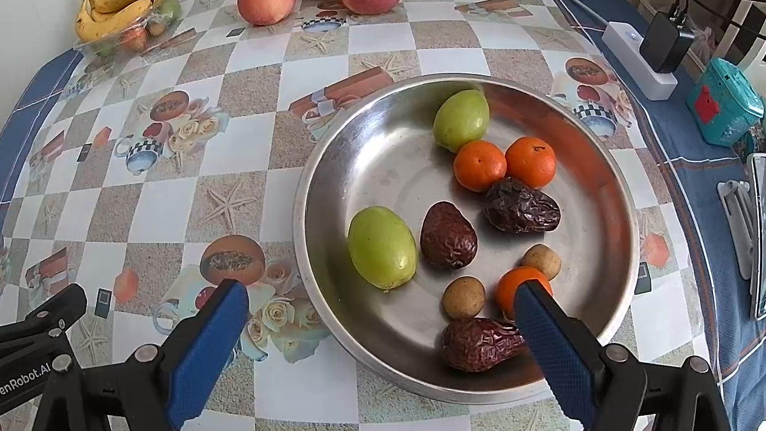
**For the green fruit at pixel [381, 243], is its width over 0.64 inches?
(a) Yes (b) No**
a

**Which is the more distant of the green fruit at pixel [381, 243] and the white power strip?
(a) the green fruit (b) the white power strip**
b

**Quick one: depth of the small brown fruit at pixel [463, 298]?
(a) 7.1 inches (b) 12.2 inches**
a

